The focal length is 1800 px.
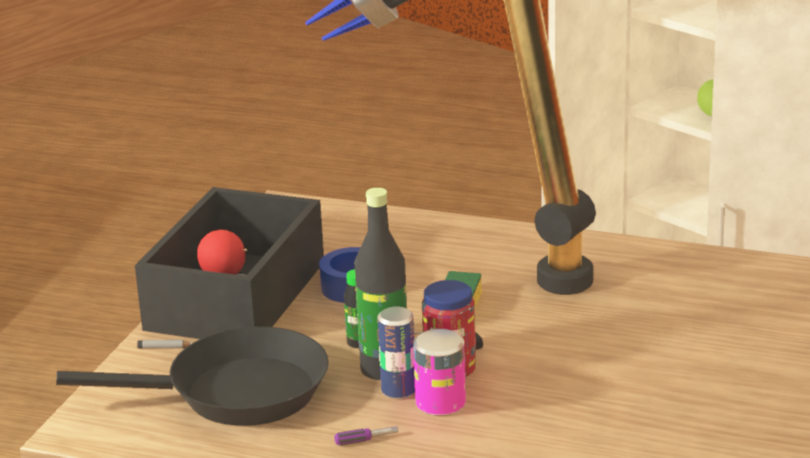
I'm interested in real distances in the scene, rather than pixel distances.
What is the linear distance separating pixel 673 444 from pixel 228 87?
138.08 inches

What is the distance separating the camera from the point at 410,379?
8.831ft

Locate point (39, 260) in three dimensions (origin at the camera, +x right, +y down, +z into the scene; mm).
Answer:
(-974, 83, 4809)

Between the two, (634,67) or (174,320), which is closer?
(174,320)

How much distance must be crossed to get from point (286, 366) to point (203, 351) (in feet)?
0.425

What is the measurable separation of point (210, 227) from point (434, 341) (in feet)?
2.022

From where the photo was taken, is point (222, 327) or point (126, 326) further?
point (126, 326)

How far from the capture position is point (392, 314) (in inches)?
104.87

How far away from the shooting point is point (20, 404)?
4.162 m

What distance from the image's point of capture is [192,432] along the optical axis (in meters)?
2.643

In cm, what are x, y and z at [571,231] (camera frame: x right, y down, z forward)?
(26.9, 0.4, 291.1)

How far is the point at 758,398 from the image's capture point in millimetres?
2670

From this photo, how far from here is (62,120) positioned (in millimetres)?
5657

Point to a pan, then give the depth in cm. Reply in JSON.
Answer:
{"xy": [233, 375], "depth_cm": 277.5}

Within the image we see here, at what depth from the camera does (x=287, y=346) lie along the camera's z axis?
280.9cm

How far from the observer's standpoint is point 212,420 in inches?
104.87

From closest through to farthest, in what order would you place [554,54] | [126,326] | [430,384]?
[430,384] < [554,54] < [126,326]

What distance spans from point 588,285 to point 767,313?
0.294 m
